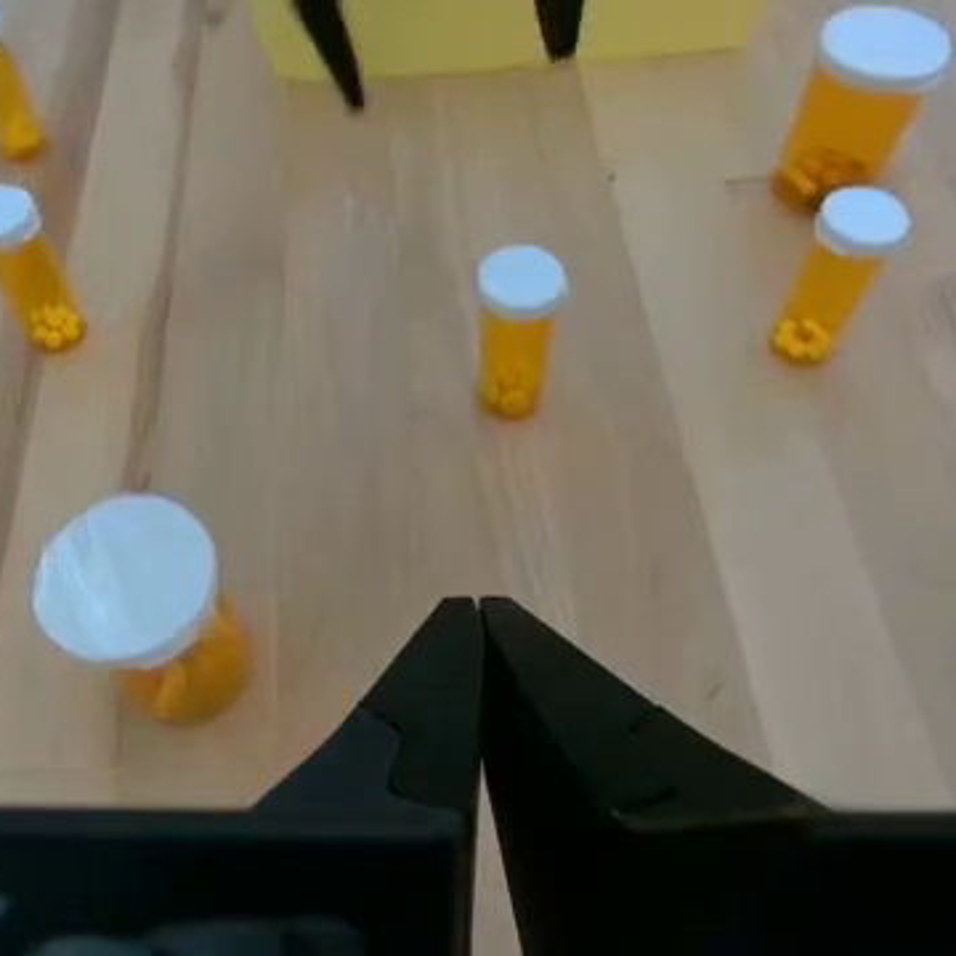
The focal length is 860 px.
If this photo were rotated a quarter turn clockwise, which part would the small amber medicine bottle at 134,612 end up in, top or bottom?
Top.
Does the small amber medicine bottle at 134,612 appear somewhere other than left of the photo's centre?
No.
